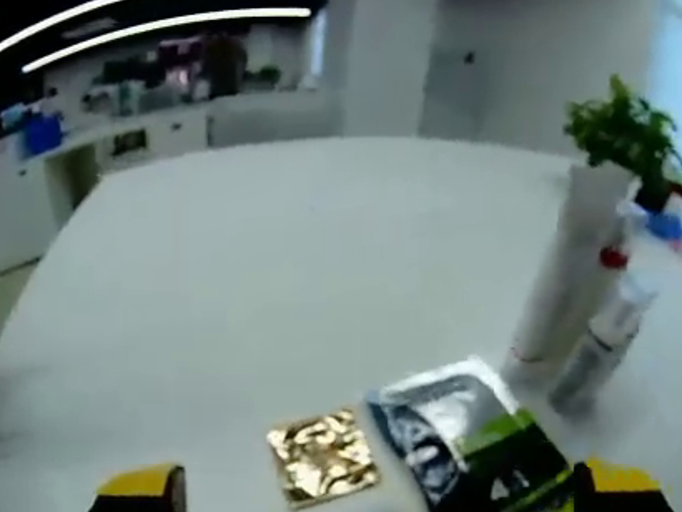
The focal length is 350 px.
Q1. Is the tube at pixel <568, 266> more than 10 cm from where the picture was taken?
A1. Yes

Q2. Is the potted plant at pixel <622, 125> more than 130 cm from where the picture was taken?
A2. No

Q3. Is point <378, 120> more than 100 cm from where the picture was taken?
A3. Yes

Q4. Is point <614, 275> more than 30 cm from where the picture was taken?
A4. No

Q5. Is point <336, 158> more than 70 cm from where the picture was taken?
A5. Yes

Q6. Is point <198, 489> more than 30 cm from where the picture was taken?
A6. No

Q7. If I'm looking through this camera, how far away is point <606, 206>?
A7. 18.4 cm

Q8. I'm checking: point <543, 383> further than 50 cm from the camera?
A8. No

